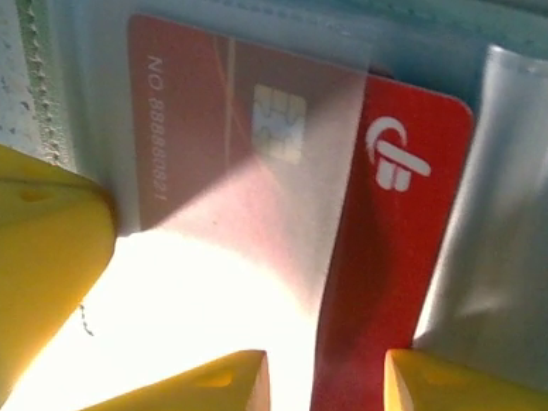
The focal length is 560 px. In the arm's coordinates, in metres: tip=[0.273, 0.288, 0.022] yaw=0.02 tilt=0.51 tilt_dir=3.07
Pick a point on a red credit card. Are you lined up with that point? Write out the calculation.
Red credit card: at (413, 130)
Where the gripper would land: (340, 360)
Error right in the image ≈ 0.012 m
Error up in the image ≈ 0.045 m
Image right, in the arm's axes = (cos(yaw), sin(yaw)) = (cos(0.02), sin(0.02)) = (1.000, 0.020)
Image up, in the arm's axes = (-sin(yaw), cos(yaw)) = (-0.020, 1.000)
Move = error right * image right + error up * image up = 0.012 * (1.000, 0.020) + 0.045 * (-0.020, 1.000) = (0.011, 0.045) m
Goal = tip + move = (0.273, 0.288) + (0.011, 0.045) = (0.284, 0.333) m
Distance to move = sqrt(0.011^2 + 0.045^2) = 0.046 m
Lined up (within 0.02 m)? 0.046 >= 0.02, so no
